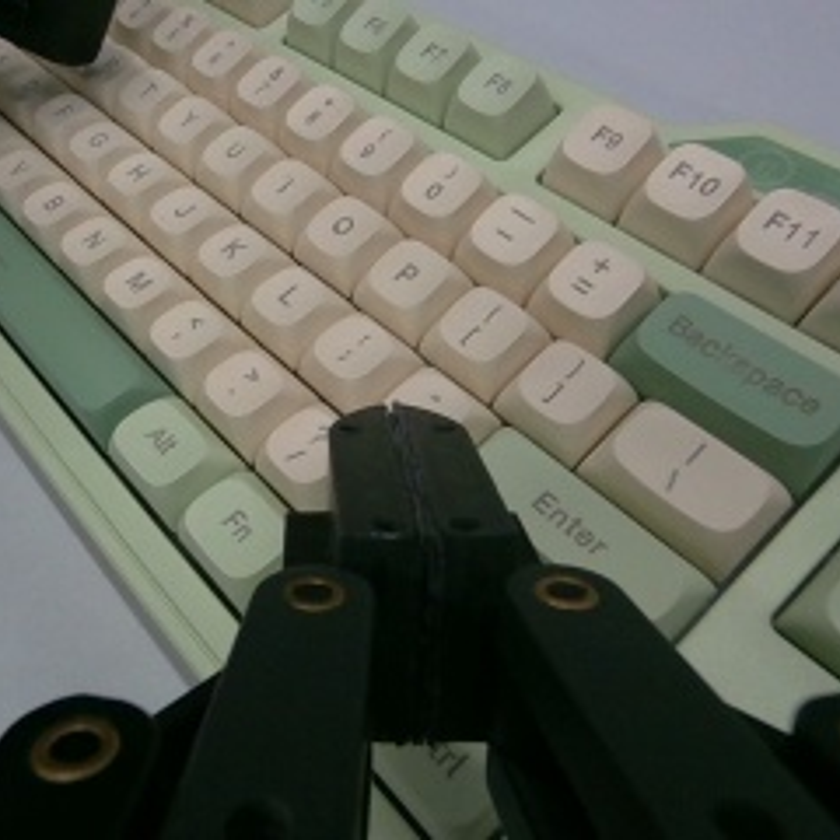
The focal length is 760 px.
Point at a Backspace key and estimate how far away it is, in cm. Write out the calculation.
Location: (743, 390)
Endpoints: (710, 433), (774, 341)
Span in the image = √((774 − 710)² + (433 − 341)²) = 112 px
Actual span ≈ 1.8 cm
Distance from the camera = focal length × actual span / span in the image = 760 × 1.8 / 112 = 12.2 cm
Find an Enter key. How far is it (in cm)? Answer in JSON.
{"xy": [572, 509], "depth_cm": 11.8}
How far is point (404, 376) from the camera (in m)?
0.136
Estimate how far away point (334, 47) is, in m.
0.186
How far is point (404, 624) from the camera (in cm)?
7.6
